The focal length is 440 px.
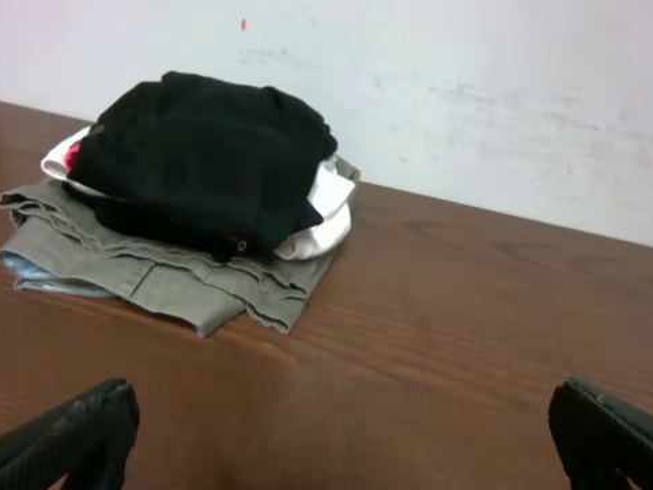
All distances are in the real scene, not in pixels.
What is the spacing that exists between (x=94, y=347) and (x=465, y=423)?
25.8cm

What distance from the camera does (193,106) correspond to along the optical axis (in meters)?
0.40

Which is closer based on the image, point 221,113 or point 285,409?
point 285,409

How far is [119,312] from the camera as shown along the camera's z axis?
33.5 centimetres

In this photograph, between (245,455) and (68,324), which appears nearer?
(245,455)

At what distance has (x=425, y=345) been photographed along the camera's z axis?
35.8cm

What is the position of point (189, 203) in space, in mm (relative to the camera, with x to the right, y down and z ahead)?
(-88, -27, 291)

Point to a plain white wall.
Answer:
(523,110)

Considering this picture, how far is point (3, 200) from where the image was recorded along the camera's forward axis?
1.091ft

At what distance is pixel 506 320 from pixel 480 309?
0.082ft

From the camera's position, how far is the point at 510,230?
0.56 meters

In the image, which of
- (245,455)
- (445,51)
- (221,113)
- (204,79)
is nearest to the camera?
(245,455)

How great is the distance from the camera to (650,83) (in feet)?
1.64

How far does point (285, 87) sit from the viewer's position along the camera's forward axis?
57.4 centimetres

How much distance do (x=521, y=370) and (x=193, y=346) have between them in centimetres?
25.7

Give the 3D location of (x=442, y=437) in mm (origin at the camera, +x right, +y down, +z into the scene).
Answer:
(77, 127, 287)

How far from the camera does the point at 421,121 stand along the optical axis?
56.6 cm

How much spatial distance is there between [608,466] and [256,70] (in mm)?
578
